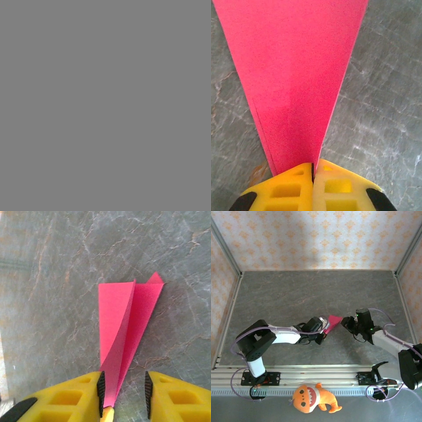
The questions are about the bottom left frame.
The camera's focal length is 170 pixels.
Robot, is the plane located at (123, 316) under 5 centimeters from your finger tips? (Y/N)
N
